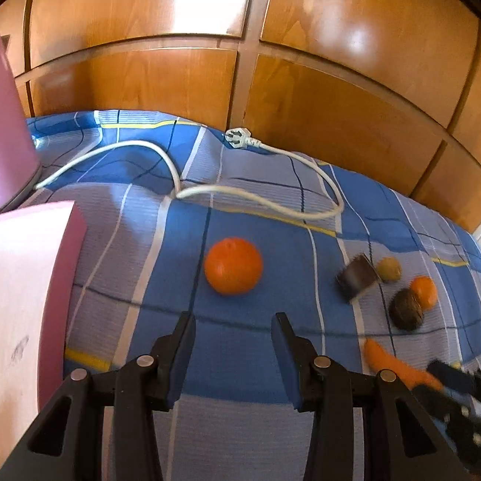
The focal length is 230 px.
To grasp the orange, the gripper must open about thirty-nine millimetres.
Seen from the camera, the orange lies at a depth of one hundred forty millimetres.
